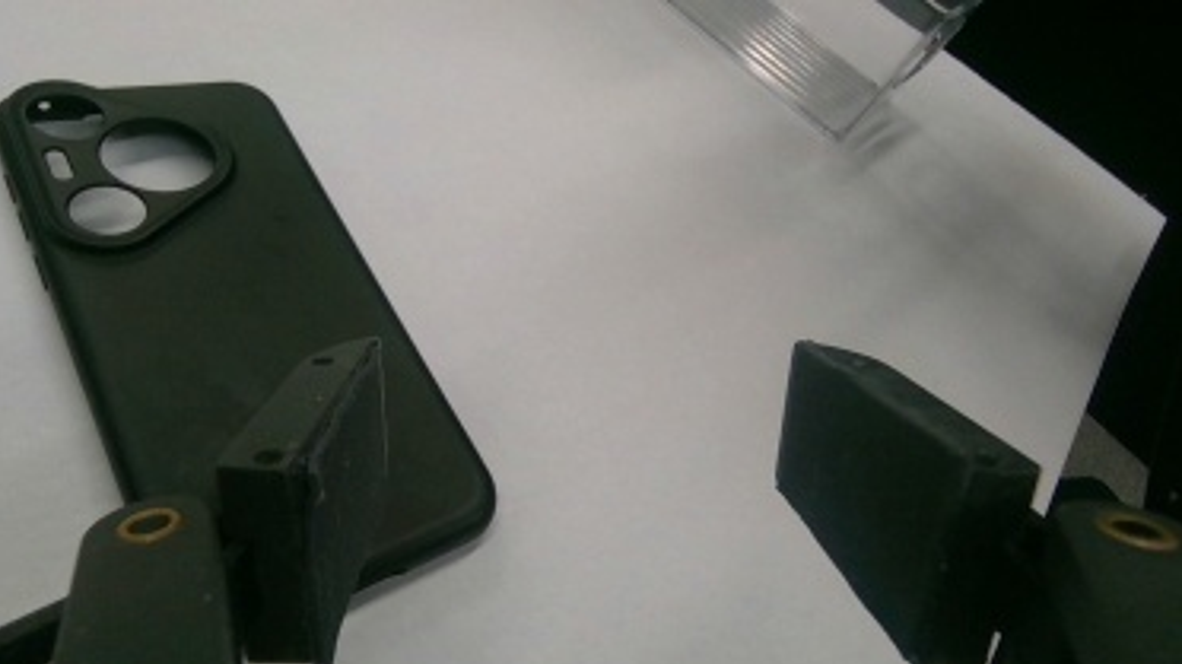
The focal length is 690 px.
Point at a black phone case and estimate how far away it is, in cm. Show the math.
Position in the image: (204, 297)
Endpoints: (92, 403), (356, 250)
Size in the image = sqrt((356 - 92)^2 + (403 - 250)^2) = 305 px
Physical size: about 7.8 cm
Depth = focal length * physical size / size in the image = 690 * 7.8 / 305 = 17.6 cm
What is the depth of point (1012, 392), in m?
0.295
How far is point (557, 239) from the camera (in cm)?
24.7
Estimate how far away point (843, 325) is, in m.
0.278
